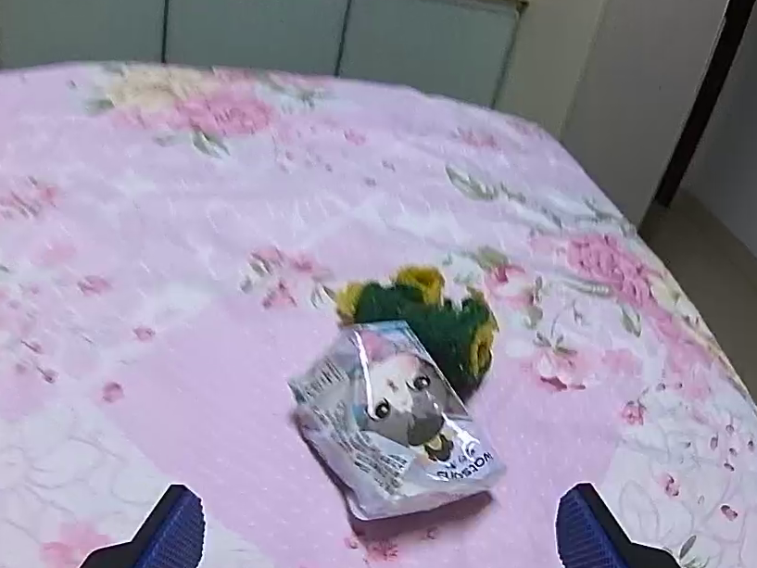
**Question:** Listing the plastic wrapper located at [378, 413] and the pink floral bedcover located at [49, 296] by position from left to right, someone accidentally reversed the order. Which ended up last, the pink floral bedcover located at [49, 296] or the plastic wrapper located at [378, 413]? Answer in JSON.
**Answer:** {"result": "the pink floral bedcover"}

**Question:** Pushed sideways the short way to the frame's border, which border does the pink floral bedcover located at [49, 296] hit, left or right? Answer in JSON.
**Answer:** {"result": "left"}

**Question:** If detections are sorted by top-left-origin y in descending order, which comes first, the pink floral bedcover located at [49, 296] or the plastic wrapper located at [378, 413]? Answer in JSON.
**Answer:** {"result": "the plastic wrapper"}

